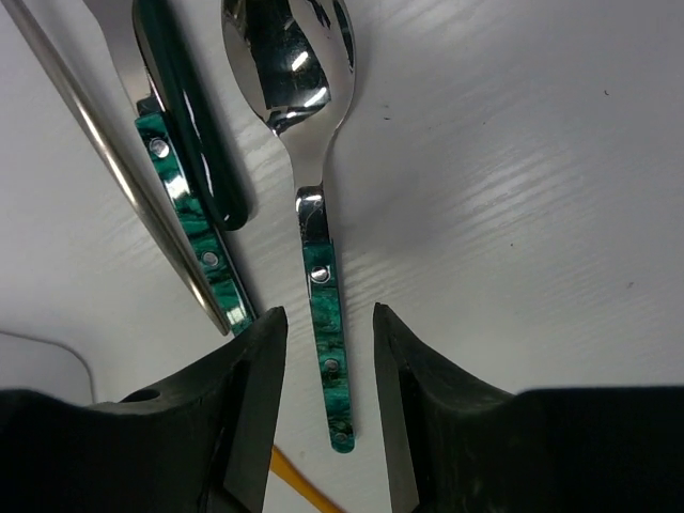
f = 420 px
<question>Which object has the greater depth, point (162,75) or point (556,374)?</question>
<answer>Point (556,374).</answer>
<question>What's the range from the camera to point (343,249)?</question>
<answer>Roughly 6.9 inches.</answer>
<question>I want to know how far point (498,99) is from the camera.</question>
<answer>Roughly 5.7 inches.</answer>
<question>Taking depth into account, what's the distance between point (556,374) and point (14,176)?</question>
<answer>Roughly 9.8 inches.</answer>
